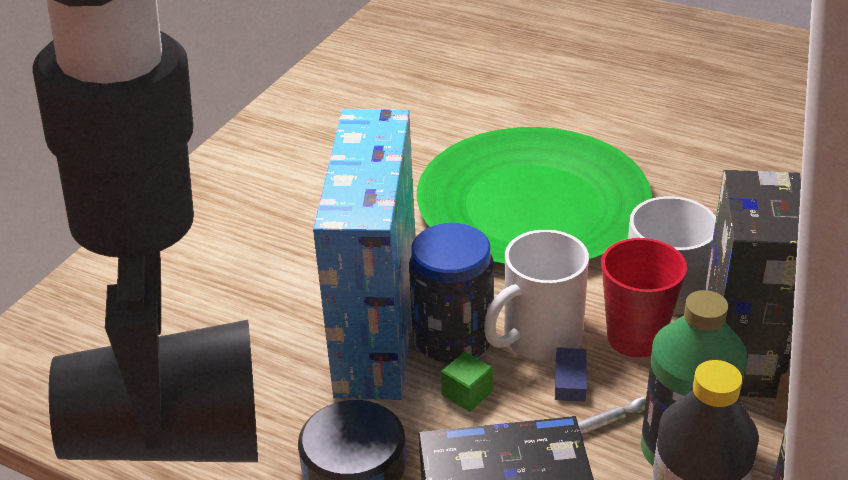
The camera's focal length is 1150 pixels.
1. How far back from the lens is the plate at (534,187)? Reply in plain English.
Along the camera's viewing axis, the plate at (534,187) is 1213 millimeters out.
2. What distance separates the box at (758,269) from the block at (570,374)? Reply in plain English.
Between the box at (758,269) and the block at (570,374), the distance is 187 millimeters.
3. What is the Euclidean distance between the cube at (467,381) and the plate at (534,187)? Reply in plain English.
Between the cube at (467,381) and the plate at (534,187), the distance is 319 millimeters.
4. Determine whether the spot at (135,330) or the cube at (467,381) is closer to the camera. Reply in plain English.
Looking at the spot at (135,330) and the cube at (467,381), the camera sits closer to the spot at (135,330).
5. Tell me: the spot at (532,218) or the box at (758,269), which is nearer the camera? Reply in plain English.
Comparing the spot at (532,218) with the box at (758,269), the nearer to the camera is the box at (758,269).
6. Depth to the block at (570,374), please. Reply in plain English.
The image puts the block at (570,374) at a depth of 982 millimeters.
